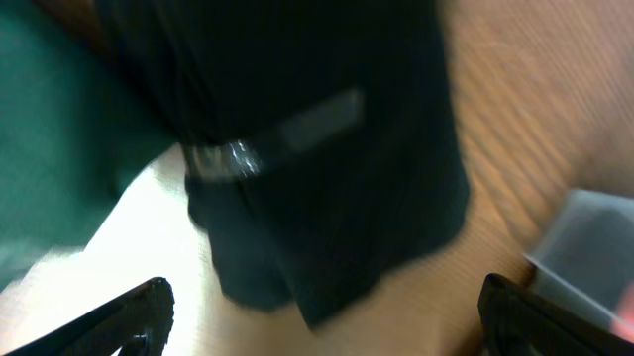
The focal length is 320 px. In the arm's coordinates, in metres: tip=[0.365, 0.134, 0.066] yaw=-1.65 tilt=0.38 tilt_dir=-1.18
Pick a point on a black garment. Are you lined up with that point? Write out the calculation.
Black garment: pixel (239, 62)
Where the gripper would land: (282, 232)
Gap right in the image ≈ -0.015 m
Gap up in the image ≈ 0.065 m
Image right, in the arm's axes = (cos(yaw), sin(yaw)) = (cos(-1.65), sin(-1.65)) = (-0.079, -0.997)
Image up, in the arm's axes = (-sin(yaw), cos(yaw)) = (0.997, -0.079)
Move = gap right · image right + gap up · image up = -0.015 · (-0.079, -0.997) + 0.065 · (0.997, -0.079) = (0.066, 0.010) m
Goal = tip + move = (0.365, 0.134) + (0.066, 0.010) = (0.431, 0.144) m
Distance to move = √(0.066² + 0.010²) = 0.067 m
Lined up (within 0.02 m)? 0.067 ≥ 0.02, so no
